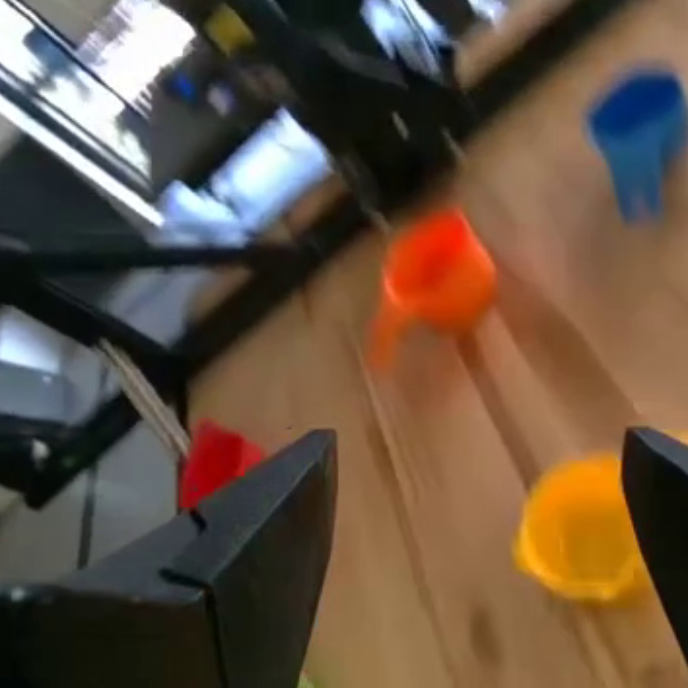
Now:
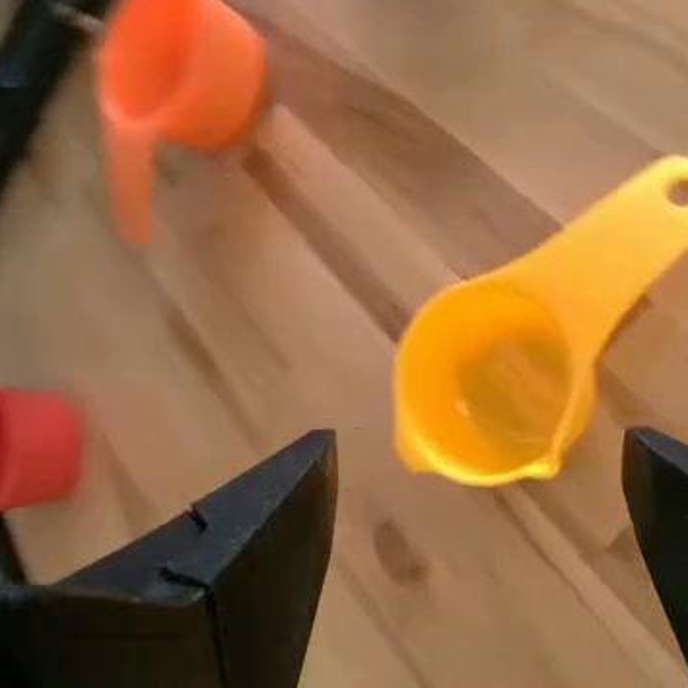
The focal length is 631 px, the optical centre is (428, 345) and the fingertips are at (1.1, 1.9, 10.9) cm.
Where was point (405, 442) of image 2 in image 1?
[518, 549]
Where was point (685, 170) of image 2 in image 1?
out of view
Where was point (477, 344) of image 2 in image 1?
[584, 507]
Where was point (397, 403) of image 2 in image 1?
[519, 525]
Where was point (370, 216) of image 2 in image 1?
[533, 401]
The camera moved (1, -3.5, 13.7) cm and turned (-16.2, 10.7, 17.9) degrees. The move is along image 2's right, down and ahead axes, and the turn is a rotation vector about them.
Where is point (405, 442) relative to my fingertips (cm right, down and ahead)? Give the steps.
Match in image 1: (518, 549)
Lens distortion: small
Without the rotation = (518, 549) rotated by (16.2, -10.7, -17.9) degrees = (427, 348)
Shift in y = 348 − 442 = -94 px
Pixels from centre = 348 − 345 = 3 px
Depth = (focal length × move down − pixels from centre × move ahead) ÷ shift = (631 × (-3.5) − 3 × 13.7) ÷ (-94) = (-2208.5 − 41.1) ÷ (-94) = -2249.6 ÷ (-94) = 23.9 cm
Right of the camera = (x − centre x) × depth ÷ focal length = (405 − 428) × 23.9 ÷ 631 = -0.9 cm
Down from the camera = (y − centre y) × depth ÷ focal length = (442 − 345) × 23.9 ÷ 631 = 3.7 cm
Offset = (right, down, depth) − fingertips = (-0.9, 3.7, 23.9) − (1.1, 1.9, 10.9) = (-2.0, 1.8, 13.0) cm
Between the fingers? no
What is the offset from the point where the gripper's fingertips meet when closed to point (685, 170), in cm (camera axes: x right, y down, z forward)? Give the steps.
Match in image 1: out of view, so can't triangulate
Depth by eye ≈ 20.5 cm
Right of the camera = (x − centre x) × depth ÷ focal length = (685 − 428) × 20.5 ÷ 631 = 8.3 cm
Down from the camera = (y − centre y) × depth ÷ focal length = (170 − 345) × 20.5 ÷ 631 = -5.7 cm
Offset = (right, down, depth) − fingertips = (8.3, -5.7, 20.5) − (1.1, 1.9, 10.9) = (7.2, -7.6, 9.6) cm
Between the fingers? no
